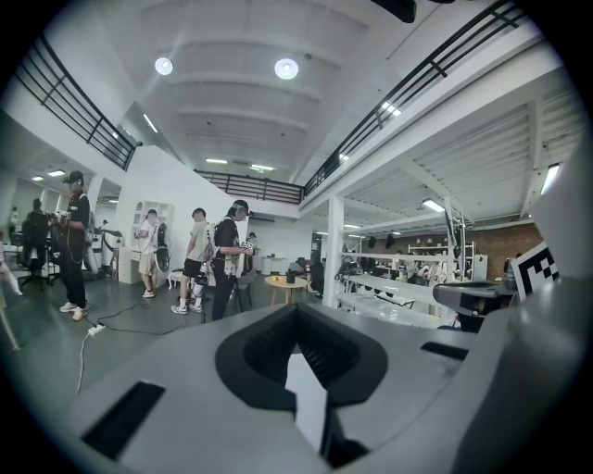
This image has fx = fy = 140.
i need the depth for the spot at pixel 222,268
In m, please. Round it.
1.4 metres

how far between the spot at pixel 273,161 and the spot at pixel 358,147
In m, please. Round it.
6.0 metres

For this image, is the spot at pixel 384,185 less than 4.9 metres away from the camera? Return a boolean.
True

Give me the depth of the spot at pixel 193,210. In m, please. Round it.
3.1 metres

Under 5 metres from the camera, the spot at pixel 358,147? Return a boolean.
True

